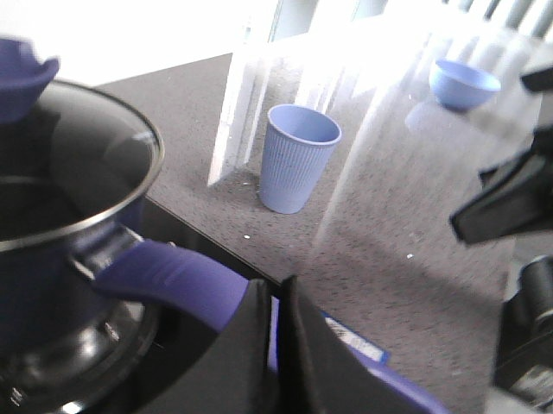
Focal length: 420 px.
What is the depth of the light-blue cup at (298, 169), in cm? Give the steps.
True size ≈ 12.4 cm
Opposite edges: (293, 212), (306, 107)
Size in the image = √((306 − 293)² + (212 − 107)²) = 106 px
Depth = focal length × true size / size in the image = 420 × 12.4 / 106 = 49.1 cm
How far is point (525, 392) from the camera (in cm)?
38.1
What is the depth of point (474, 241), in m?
0.33
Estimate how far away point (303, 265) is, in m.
0.45
